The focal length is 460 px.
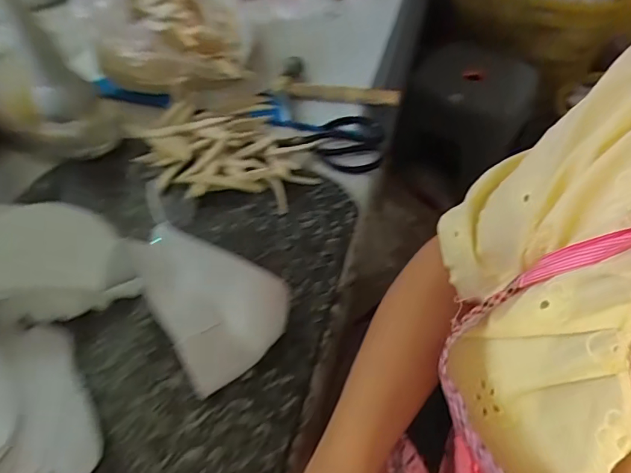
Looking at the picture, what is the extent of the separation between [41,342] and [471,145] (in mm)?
1134

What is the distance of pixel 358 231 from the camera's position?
521mm

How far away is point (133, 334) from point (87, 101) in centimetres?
29.6

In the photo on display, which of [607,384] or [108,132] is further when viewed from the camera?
[108,132]

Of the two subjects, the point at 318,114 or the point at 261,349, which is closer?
the point at 261,349

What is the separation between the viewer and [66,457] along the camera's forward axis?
0.338 metres

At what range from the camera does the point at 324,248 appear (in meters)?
0.489

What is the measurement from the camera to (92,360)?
16.49 inches

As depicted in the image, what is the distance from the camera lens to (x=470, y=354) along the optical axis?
0.244m

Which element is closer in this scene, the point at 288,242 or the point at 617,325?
the point at 617,325

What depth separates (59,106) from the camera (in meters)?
0.551

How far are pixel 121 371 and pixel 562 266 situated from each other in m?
0.366

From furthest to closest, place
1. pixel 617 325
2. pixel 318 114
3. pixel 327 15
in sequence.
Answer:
pixel 327 15
pixel 318 114
pixel 617 325

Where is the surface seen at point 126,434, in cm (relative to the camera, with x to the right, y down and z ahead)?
(-15.0, 15.8, 37.9)

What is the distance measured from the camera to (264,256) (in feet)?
1.606

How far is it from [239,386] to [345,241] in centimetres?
18.5

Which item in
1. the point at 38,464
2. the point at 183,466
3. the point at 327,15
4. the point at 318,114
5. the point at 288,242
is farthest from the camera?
the point at 327,15

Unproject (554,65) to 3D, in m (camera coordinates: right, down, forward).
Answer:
(0.689, -0.494, 1.268)

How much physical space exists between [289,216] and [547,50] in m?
1.090

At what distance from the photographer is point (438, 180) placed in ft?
4.250

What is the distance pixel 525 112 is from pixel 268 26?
0.820 metres

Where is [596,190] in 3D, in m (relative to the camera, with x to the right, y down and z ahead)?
(0.132, -0.022, 0.204)

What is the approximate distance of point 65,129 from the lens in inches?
22.38
